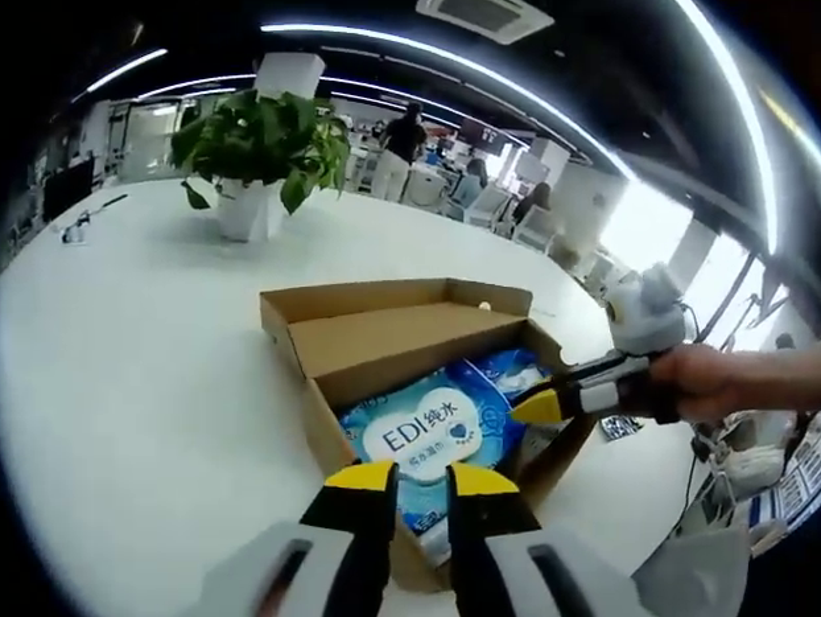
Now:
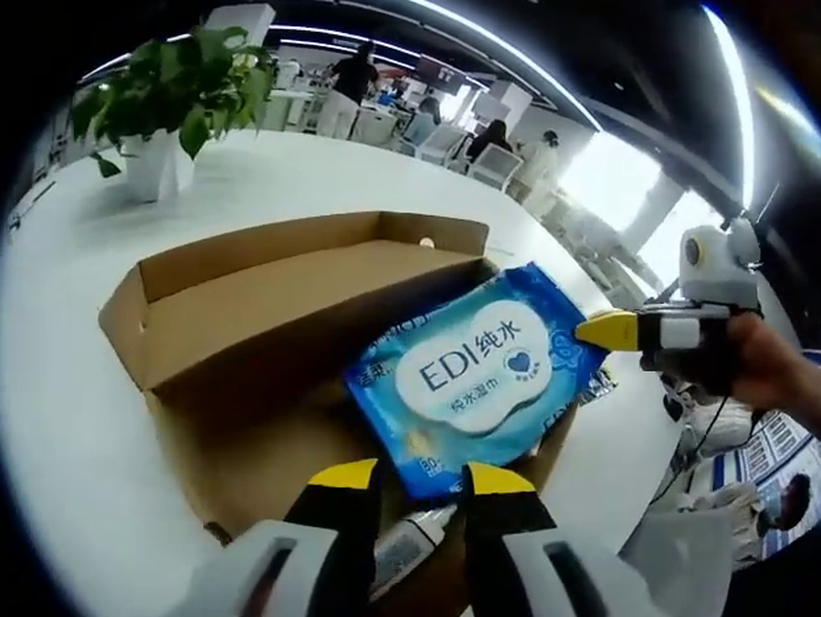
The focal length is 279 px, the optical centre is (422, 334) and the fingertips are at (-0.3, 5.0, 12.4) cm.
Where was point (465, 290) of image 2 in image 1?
[515, 344]
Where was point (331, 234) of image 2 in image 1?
[413, 294]
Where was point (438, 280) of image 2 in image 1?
[495, 336]
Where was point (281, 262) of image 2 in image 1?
[375, 312]
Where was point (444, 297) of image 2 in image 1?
[498, 349]
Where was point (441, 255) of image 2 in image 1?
[496, 316]
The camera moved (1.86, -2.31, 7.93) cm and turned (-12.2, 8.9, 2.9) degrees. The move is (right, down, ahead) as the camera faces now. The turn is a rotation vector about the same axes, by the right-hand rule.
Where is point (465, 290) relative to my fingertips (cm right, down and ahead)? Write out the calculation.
In image 1: (515, 344)
Lens distortion: small
Without the rotation = (515, 344) rotated by (12.2, -8.9, -2.9) degrees = (469, 281)
Shift in y = 281 - 290 = -9 px, too small to triangulate
Estimated depth ≈ 28.1 cm
Right of the camera = (x - centre x) × depth / focal length = (465 - 422) × 28.1 / 279 = 4.3 cm
Down from the camera = (y - centre y) × depth / focal length = (290 - 334) × 28.1 / 279 = -4.4 cm
From the fingertips = (right, down, depth) - fingertips = (4.3, -4.4, 28.1) - (-0.3, 5.0, 12.4) = (4.6, -9.4, 15.7) cm
Is that point where the fingertips would close? no
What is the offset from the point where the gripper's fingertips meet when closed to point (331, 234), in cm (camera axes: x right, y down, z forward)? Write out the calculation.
In image 1: (413, 294)
Lens distortion: too large to triangulate
Estimated depth ≈ 29.3 cm
Right of the camera ≈ -10.4 cm
Down from the camera ≈ -11.5 cm
From the fingertips = (right, down, depth) - fingertips = (-10.4, -11.5, 29.3) - (-0.3, 5.0, 12.4) = (-10.1, -16.5, 16.9) cm
Is that point where the fingertips would close? no
